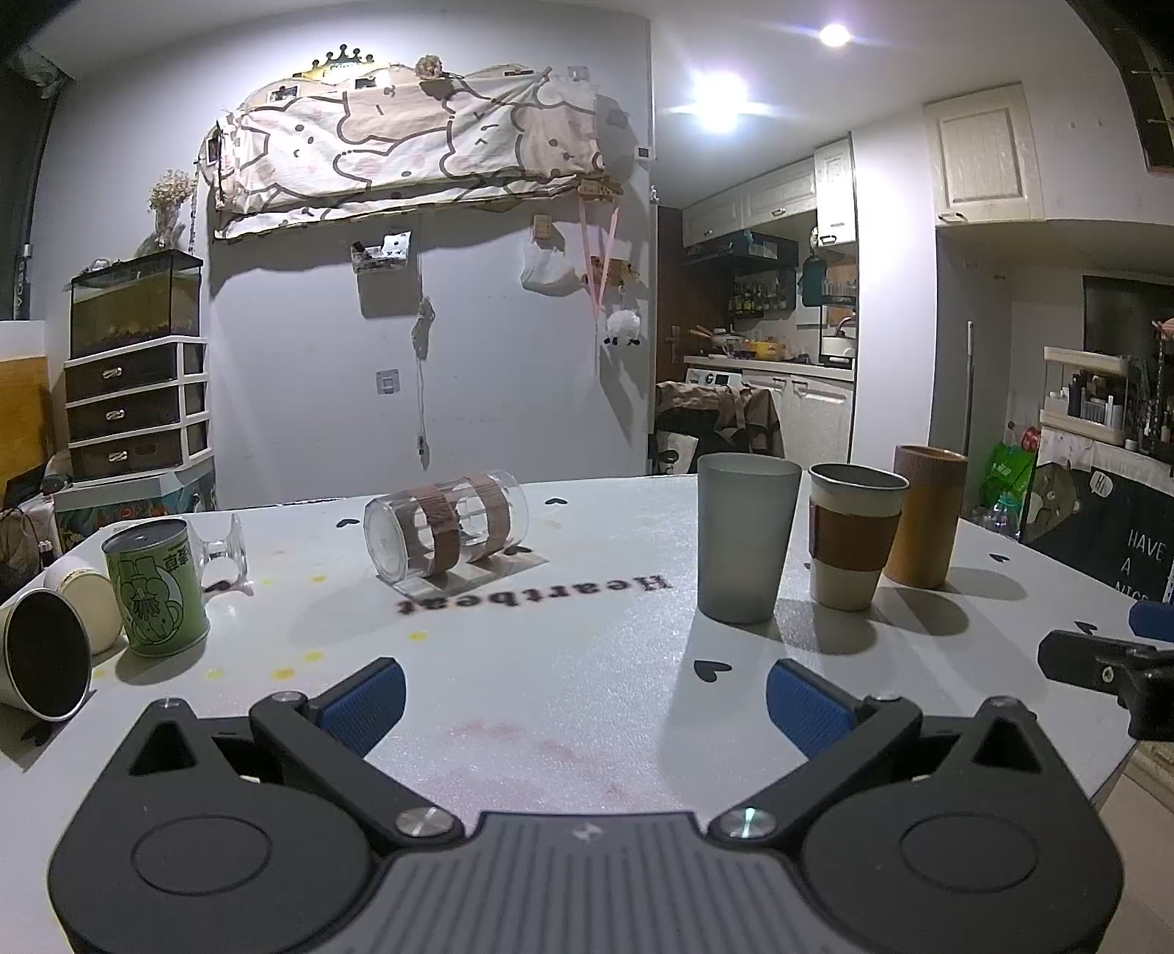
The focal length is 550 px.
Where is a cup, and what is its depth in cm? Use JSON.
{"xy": [748, 494], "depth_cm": 35.6}
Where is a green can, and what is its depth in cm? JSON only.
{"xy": [152, 564], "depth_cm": 29.2}
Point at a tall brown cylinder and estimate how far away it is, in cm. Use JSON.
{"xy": [919, 558], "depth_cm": 43.0}
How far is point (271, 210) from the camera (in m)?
0.952
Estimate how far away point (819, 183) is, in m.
1.892
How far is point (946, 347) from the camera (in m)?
1.530
